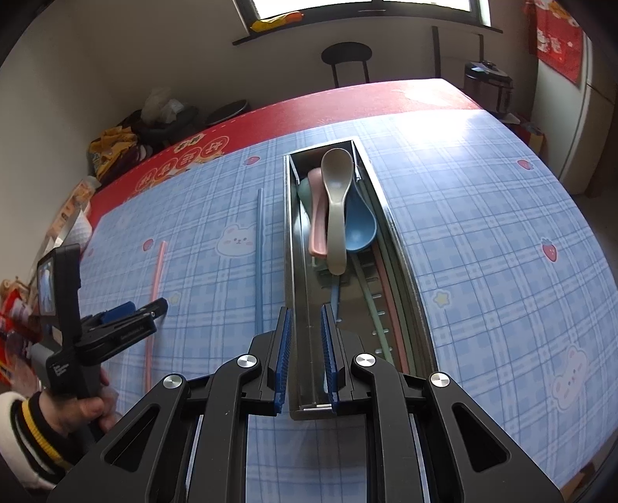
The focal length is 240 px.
<question>How much distance lies between the beige spoon at (337, 194) and the tray at (390, 233), point to point, in inches?</question>
<answer>Somewhere around 2.9 inches.</answer>
<question>How far does the spot at (311, 143) lie from the point of view of this shot, in inches?</question>
<answer>That's 14.3 inches.</answer>
<question>Which object has the greater depth, the beige spoon at (337, 194) or the spot at (429, 270)?</question>
<answer>It's the beige spoon at (337, 194).</answer>
<question>At what distance from the camera does the blue spoon at (361, 229) appear, in inches?</question>
<answer>The blue spoon at (361, 229) sits about 8.6 inches away.</answer>
<question>I want the depth gap: how far behind the pink spoon at (318, 217) is the spot at (213, 119), in inches?</question>
<answer>About 29.5 inches.</answer>
<question>Estimate the camera's range to the dark chair at (347, 57). Report lengths in inches.</question>
<answer>Approximately 33.9 inches.</answer>
<question>Give me the range from the camera to the tray at (390, 233). Report lengths in inches.</question>
<answer>Somewhere near 7.3 inches.</answer>
<question>Is the spot at (236, 281) nearer to the point the photo was taken from than the spot at (425, 79)?</question>
<answer>yep</answer>
